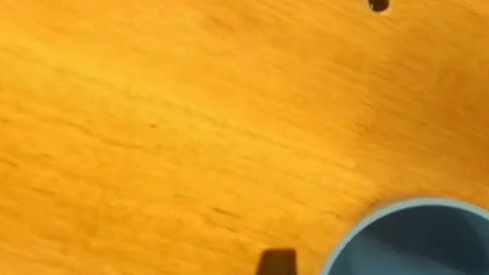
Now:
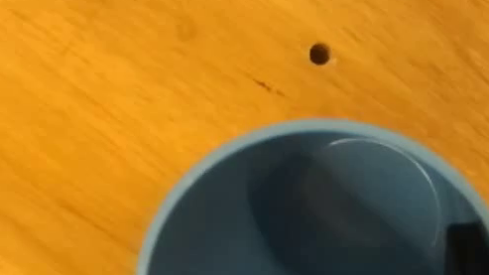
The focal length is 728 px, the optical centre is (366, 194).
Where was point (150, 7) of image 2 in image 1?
out of view
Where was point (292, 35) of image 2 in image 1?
out of view
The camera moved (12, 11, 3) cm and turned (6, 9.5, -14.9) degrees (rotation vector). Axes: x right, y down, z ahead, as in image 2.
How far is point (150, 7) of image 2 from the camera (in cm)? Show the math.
Match in image 1: out of view, so can't triangulate
Depth by eye ≈ 30.9 cm
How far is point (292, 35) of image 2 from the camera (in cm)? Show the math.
Match in image 1: out of view, so can't triangulate
Depth by eye ≈ 31.8 cm
